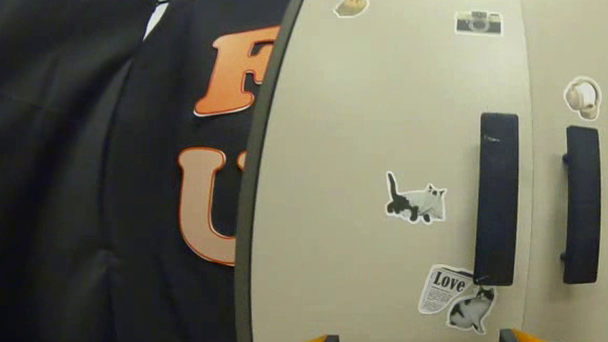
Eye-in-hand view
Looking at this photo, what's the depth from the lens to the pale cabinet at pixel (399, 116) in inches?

roughly 12.4 inches

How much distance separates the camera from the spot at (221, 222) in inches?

roughly 36.0 inches

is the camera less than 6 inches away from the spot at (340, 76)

no

